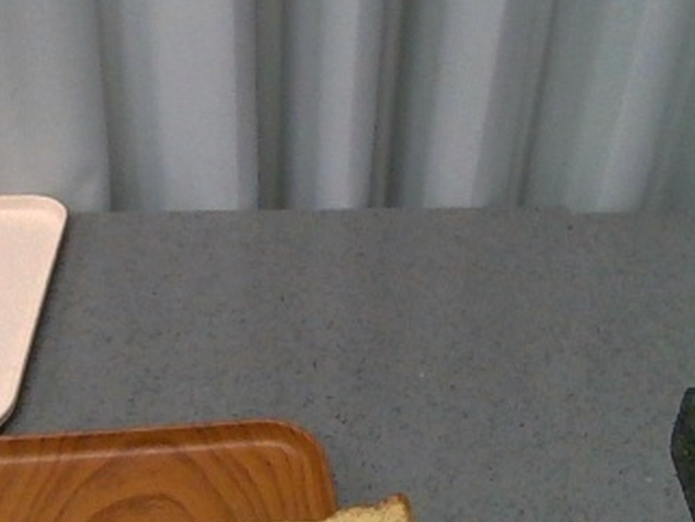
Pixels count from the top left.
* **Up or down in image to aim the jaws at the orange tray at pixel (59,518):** down
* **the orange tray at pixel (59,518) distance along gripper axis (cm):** 22
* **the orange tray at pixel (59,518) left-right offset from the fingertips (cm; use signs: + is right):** -10
